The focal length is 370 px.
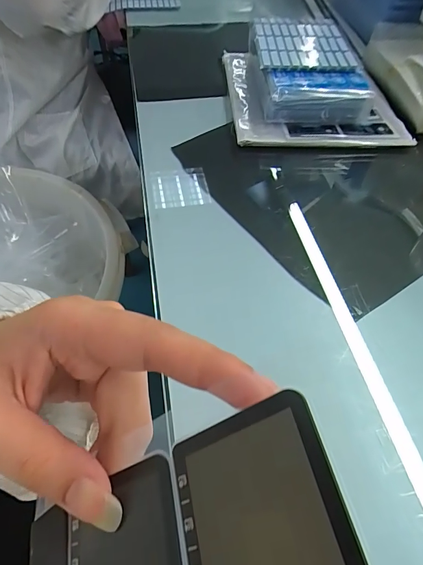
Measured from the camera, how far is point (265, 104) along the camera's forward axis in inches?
16.79

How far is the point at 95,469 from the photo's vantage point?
0.424 feet

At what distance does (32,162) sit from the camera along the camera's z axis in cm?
79.7

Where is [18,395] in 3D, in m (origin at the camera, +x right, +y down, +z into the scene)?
(-0.073, 0.043, 0.141)

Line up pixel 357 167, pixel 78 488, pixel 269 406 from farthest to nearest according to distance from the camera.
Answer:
pixel 357 167, pixel 78 488, pixel 269 406

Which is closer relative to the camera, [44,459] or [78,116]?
[44,459]

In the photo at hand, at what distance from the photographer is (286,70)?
1.439 feet

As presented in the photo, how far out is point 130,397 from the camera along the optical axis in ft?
0.454

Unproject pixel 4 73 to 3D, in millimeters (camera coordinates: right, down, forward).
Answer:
(-396, -400, 711)

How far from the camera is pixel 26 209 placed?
0.726 m

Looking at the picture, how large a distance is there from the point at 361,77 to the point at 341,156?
0.305 feet

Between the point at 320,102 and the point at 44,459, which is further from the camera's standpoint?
the point at 320,102

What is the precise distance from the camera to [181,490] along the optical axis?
112mm

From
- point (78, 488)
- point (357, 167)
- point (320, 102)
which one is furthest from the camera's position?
point (357, 167)

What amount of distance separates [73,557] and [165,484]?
1.80 inches

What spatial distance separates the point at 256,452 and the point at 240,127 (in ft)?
1.357

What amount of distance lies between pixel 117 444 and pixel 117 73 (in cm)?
108.5

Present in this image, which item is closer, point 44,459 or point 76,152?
point 44,459

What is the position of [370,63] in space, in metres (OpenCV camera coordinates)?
(0.232, -0.321, 0.545)

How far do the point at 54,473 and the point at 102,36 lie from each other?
5.223 ft

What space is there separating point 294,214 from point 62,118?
1.009m

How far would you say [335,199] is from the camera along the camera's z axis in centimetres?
165.3

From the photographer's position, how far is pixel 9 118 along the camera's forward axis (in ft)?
2.444
